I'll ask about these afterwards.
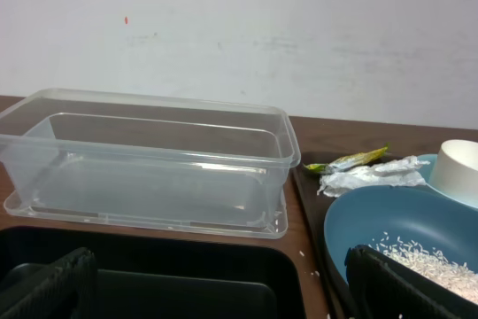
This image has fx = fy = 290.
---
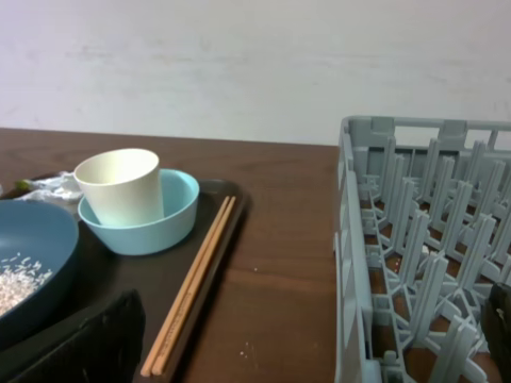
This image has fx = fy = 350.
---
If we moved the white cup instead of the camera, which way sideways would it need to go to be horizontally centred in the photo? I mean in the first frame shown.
left
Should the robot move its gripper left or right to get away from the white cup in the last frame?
right
